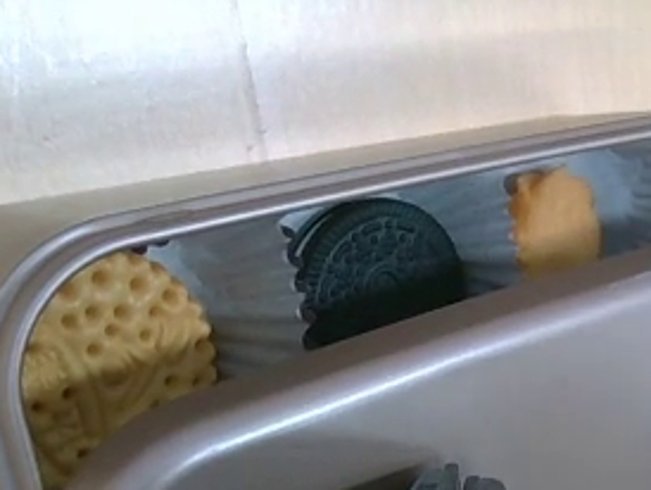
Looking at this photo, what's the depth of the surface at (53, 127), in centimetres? About 19 centimetres.
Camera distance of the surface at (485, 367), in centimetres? It's 15 centimetres away.
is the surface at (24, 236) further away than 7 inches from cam No
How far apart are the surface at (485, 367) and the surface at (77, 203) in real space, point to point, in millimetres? roughly 73 millimetres
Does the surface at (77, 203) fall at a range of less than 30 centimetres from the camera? Yes
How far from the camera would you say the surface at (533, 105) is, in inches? I'd estimate 10 inches.
